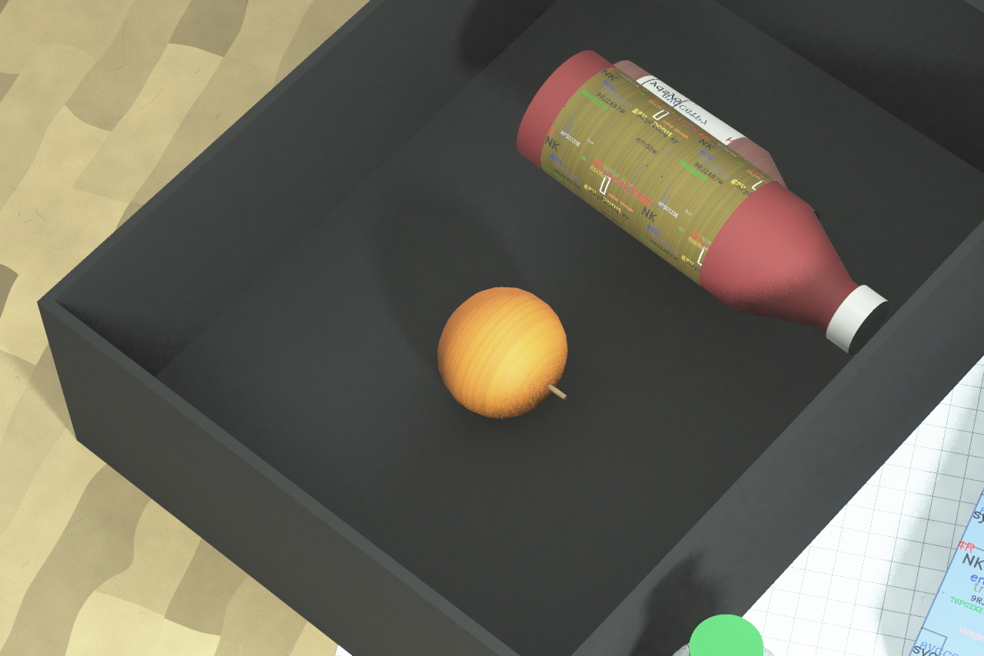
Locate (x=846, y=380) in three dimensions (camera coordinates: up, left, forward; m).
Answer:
(-0.023, -0.152, 1.402)

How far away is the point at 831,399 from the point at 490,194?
0.889 ft

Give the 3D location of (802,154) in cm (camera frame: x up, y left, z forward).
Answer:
(8.6, -15.4, 161.1)

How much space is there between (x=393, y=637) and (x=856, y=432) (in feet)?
0.746

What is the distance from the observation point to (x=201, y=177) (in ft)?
4.867

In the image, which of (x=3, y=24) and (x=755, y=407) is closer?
(x=755, y=407)

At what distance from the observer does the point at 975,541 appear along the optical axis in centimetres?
144.8

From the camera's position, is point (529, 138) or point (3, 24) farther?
point (3, 24)

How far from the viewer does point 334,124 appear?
61.23 inches

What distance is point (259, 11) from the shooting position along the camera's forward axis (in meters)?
1.678

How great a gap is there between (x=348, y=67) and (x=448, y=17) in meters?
0.075

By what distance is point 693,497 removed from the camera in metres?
1.508

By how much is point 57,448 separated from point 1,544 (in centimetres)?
5.6

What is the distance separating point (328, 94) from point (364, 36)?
0.032 meters

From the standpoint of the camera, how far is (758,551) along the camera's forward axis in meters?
1.440

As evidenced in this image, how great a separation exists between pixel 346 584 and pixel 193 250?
0.196 metres

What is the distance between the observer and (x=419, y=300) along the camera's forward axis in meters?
1.574

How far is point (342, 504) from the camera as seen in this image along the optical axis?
151.4 centimetres

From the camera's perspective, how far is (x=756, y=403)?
5.034 ft

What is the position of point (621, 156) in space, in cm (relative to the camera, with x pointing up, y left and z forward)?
(7.9, -6.0, 150.1)
